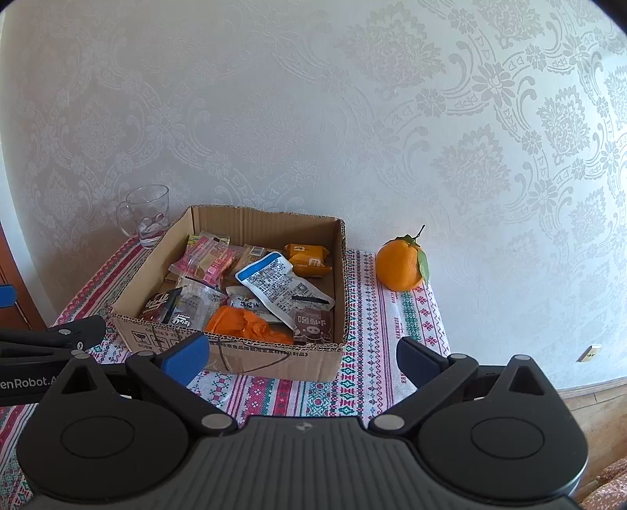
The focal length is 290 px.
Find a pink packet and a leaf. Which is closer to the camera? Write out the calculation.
Pink packet: at (207, 261), depth ≈ 37.7 cm
Leaf: at (423, 265), depth ≈ 41.5 cm
Depths: 37.7 < 41.5
Closer to the camera: pink packet
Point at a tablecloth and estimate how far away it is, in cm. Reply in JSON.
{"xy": [372, 314], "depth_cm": 40.6}
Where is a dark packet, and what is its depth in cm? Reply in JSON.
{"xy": [158, 306], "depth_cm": 31.5}
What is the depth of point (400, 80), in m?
0.351
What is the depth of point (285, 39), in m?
0.331
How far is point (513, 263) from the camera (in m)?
0.498
